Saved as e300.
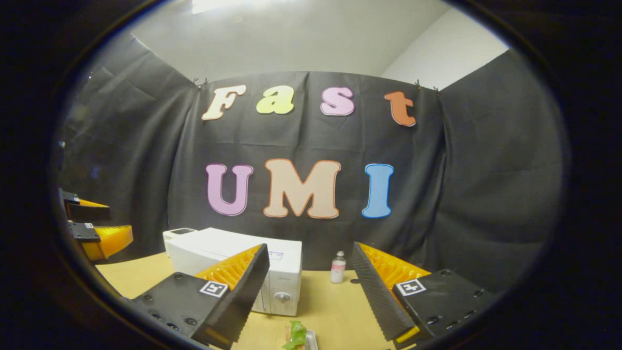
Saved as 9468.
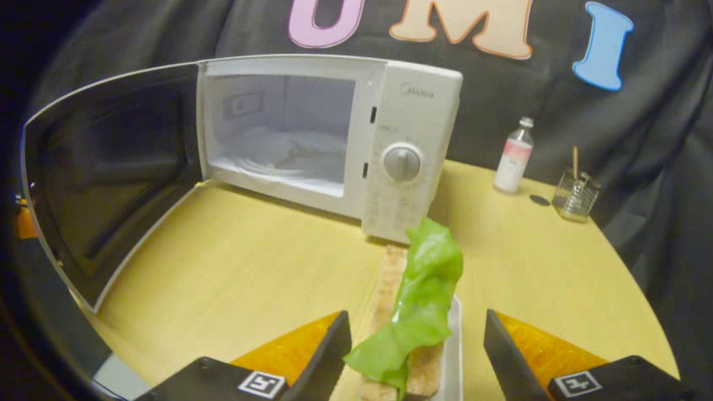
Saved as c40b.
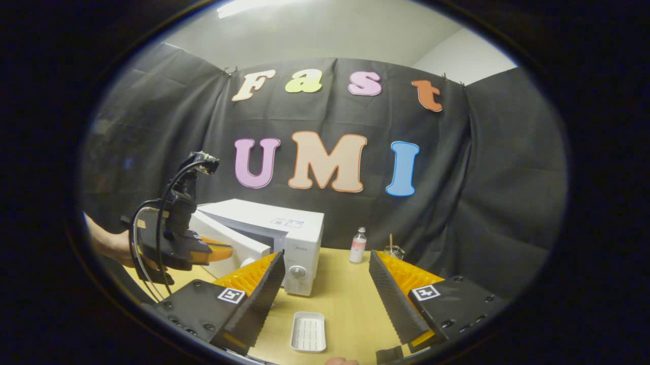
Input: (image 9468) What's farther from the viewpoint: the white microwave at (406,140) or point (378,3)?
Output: point (378,3)
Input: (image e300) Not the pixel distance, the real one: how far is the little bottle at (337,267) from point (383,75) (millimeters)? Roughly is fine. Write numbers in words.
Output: two thousand eight hundred three millimetres
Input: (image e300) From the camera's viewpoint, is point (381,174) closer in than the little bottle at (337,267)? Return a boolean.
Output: false
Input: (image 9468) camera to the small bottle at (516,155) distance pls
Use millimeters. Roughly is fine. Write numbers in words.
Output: five hundred one millimetres
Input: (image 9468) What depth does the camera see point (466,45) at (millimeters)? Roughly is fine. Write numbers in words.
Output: five hundred thirty millimetres
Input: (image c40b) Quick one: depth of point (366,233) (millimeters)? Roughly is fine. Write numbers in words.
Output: seven hundred ninety-four millimetres
